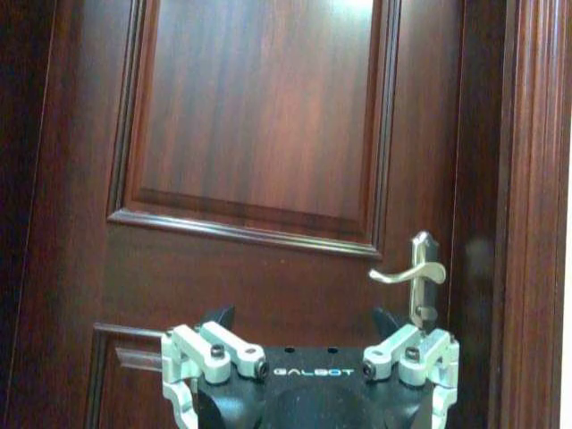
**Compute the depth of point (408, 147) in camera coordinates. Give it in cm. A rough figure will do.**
~48 centimetres

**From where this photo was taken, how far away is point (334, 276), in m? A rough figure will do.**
~0.46 metres

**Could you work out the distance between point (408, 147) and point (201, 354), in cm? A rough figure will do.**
~44 centimetres

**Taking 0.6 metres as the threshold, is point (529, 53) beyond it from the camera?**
No

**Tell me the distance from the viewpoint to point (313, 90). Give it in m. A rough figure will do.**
~0.48 metres

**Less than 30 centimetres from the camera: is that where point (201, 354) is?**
Yes

